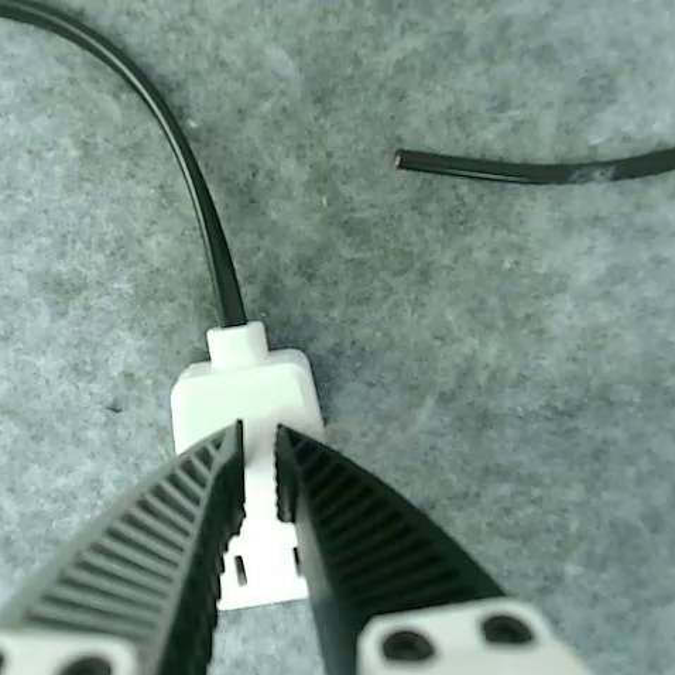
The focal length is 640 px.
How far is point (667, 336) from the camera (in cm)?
12.3
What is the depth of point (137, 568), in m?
0.084
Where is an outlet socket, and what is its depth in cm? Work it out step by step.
Location: (249, 390)
Endpoints: (232, 328), (276, 601)
Span in the image = sqrt((276 - 232)**2 + (601 - 328)**2) = 277 px
True span ~ 5.5 cm
Depth = focal length * true span / span in the image = 640 * 5.5 / 277 = 12.7 cm
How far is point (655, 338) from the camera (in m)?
0.123
